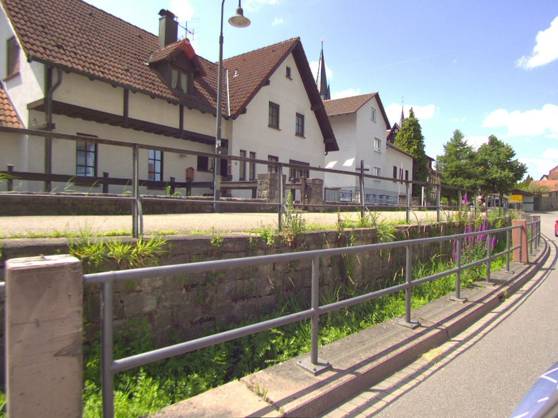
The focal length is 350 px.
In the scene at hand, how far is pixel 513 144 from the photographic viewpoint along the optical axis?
66.0m

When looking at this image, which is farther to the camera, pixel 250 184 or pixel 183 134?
pixel 183 134

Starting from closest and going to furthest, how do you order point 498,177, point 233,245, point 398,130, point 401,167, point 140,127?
point 233,245
point 140,127
point 401,167
point 398,130
point 498,177

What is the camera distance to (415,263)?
7.31m

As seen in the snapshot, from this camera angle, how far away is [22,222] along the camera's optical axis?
418 centimetres

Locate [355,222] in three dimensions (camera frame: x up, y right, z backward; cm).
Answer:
(-24, 140, -630)

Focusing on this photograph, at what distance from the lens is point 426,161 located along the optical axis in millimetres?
45744

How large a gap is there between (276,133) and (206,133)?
15.3 feet

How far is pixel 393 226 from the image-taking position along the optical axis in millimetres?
6019

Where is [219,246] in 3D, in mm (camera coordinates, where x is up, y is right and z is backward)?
(-405, -680, -3939)

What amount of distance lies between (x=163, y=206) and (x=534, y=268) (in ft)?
28.0

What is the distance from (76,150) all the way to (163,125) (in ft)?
10.1

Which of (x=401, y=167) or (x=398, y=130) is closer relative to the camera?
(x=401, y=167)

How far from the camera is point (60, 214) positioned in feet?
18.3

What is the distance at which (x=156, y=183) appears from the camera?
484 inches

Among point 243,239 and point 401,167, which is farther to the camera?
point 401,167

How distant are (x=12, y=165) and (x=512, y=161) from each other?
252 feet

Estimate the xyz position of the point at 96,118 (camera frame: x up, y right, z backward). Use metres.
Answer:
(3.01, -6.33, -11.90)

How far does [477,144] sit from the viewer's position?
68497 millimetres

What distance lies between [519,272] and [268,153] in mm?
12381

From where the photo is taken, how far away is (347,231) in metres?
5.39

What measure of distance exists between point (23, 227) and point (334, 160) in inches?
1084

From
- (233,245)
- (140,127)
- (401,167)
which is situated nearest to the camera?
(233,245)
